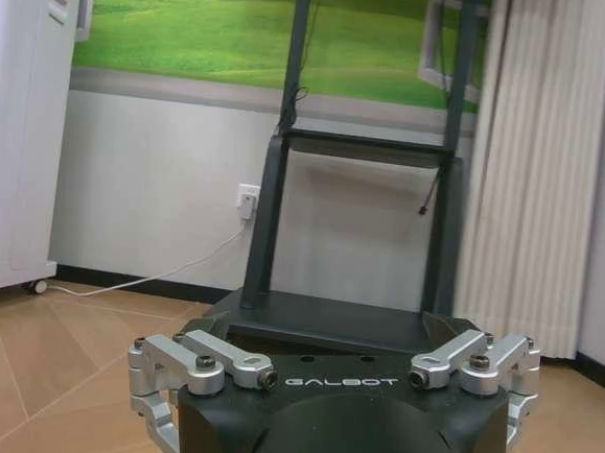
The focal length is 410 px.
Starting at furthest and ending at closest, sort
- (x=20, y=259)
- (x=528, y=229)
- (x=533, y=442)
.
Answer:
(x=528, y=229) → (x=20, y=259) → (x=533, y=442)

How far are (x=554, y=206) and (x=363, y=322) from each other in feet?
2.258

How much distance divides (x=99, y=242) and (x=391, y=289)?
1053mm

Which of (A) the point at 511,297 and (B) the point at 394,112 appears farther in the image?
(B) the point at 394,112

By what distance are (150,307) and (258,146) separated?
643 mm

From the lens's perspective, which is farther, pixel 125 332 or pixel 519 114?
pixel 519 114

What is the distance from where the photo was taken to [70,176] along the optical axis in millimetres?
1478

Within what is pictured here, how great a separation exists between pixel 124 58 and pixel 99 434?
128.1 centimetres

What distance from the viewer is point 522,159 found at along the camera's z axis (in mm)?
1233

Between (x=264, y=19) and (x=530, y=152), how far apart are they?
0.980 meters

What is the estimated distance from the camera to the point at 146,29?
1.441 m

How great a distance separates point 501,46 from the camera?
1.258 metres

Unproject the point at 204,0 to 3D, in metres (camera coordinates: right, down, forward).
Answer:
(-0.343, -0.792, 1.426)

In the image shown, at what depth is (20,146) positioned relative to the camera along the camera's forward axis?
1084 millimetres

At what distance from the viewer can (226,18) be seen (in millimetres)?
1423

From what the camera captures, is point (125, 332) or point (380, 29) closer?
point (125, 332)

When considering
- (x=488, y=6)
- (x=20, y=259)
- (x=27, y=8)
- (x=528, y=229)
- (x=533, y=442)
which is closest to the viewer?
(x=533, y=442)

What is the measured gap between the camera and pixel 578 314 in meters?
1.238

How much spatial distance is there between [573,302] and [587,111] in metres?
0.583

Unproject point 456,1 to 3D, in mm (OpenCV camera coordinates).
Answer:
(521, -765, 1371)

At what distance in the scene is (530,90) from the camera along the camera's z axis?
1229 mm

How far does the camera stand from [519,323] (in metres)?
1.238

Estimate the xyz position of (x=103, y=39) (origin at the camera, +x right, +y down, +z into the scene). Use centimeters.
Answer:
(-70.6, -66.8, 145.2)
